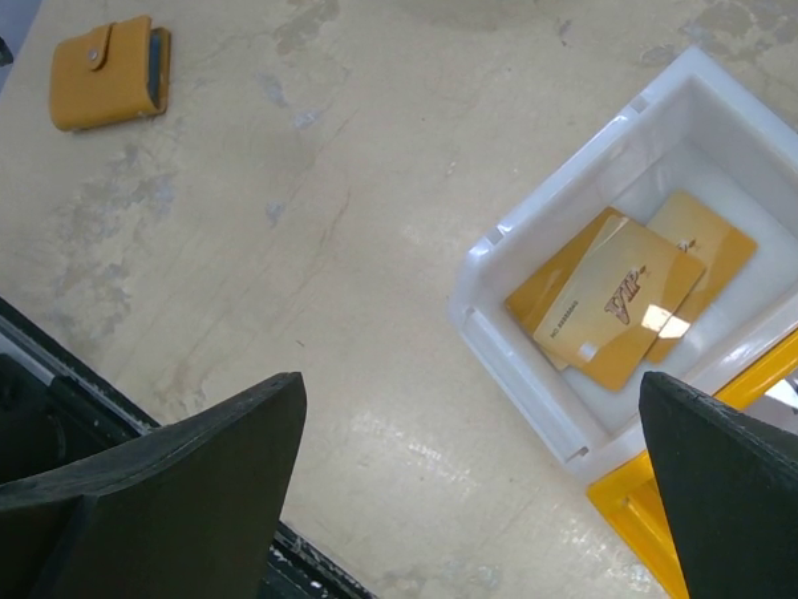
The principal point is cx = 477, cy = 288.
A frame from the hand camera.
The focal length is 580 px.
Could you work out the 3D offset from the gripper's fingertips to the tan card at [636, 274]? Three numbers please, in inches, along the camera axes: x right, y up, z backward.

(3.6, 1.3, -6.8)

